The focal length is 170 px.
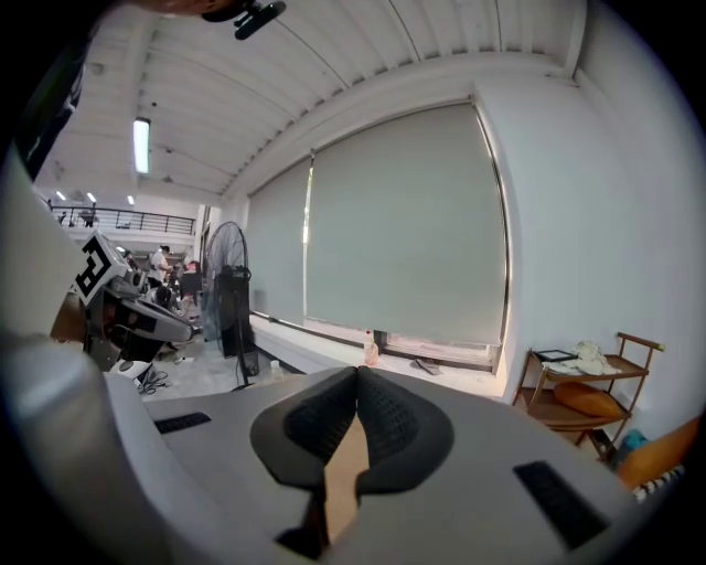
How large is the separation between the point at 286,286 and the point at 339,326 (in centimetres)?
95.3

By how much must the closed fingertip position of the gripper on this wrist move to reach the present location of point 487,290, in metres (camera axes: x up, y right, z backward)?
(-0.020, 0.916, -0.886)

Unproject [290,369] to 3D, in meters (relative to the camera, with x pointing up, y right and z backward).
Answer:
(-1.115, -0.831, -1.868)

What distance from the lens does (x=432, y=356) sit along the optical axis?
1.27m

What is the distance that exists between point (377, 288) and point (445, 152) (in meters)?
1.31

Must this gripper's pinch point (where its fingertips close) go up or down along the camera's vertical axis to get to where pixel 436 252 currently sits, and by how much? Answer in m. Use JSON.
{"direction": "up", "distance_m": 0.266}

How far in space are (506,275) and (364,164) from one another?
63.00 inches

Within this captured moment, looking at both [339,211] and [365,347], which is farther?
[339,211]

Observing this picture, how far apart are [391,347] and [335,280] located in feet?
2.77

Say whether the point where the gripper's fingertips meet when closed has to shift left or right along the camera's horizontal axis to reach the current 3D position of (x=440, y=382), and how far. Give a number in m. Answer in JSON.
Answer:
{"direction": "right", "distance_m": 0.597}

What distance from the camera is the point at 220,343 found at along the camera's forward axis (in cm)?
222.8

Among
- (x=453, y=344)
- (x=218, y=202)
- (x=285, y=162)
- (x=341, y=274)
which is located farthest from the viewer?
(x=218, y=202)

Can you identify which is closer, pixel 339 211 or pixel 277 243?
pixel 339 211

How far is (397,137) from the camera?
1311 mm

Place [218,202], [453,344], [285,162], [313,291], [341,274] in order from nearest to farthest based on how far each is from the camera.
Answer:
[453,344] < [341,274] < [313,291] < [285,162] < [218,202]

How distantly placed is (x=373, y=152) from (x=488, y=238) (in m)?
1.34

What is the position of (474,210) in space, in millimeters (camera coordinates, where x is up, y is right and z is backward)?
(515, 864, -1021)

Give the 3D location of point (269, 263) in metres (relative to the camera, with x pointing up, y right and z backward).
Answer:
(0.264, -1.341, -2.387)

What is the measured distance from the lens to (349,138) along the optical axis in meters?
1.62

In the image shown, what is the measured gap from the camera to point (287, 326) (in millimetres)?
2307

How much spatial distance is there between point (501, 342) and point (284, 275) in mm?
2431

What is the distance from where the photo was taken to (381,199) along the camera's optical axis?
1.42 metres

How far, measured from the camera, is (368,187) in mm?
1480

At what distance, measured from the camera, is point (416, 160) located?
1.23 m

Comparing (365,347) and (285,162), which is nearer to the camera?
(365,347)

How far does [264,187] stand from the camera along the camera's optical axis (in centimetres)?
261.4

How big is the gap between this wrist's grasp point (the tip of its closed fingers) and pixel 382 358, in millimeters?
1473
